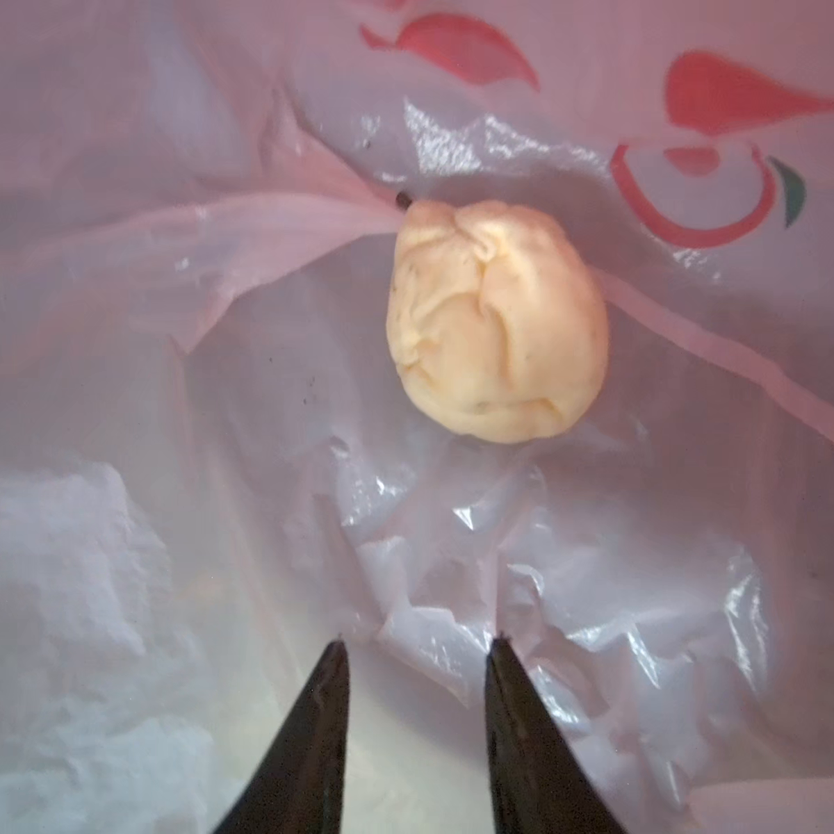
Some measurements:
In reality, the pale beige lumpy fruit at x=498, y=314 is 6.4 cm wide.
